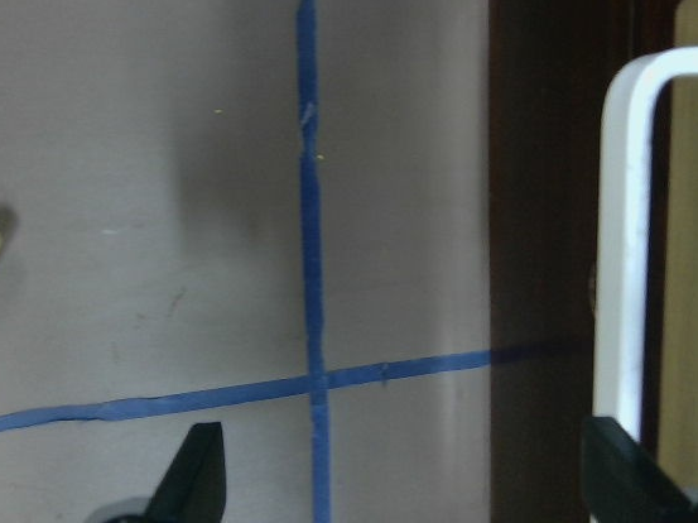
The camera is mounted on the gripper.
> State the up/down offset of the white handle at column 634, row 87 from the gripper's pointing line in the end effector's frame.
[1] down 94 millimeters [2] up 94 millimeters
[2] up 94 millimeters
> Determine the axial distance between the fingertips and the white handle at column 634, row 87.
17 millimeters.
> Horizontally speaking, is the white handle at column 634, row 87 right of the tool tip?
[1] Yes [2] No
[1] Yes
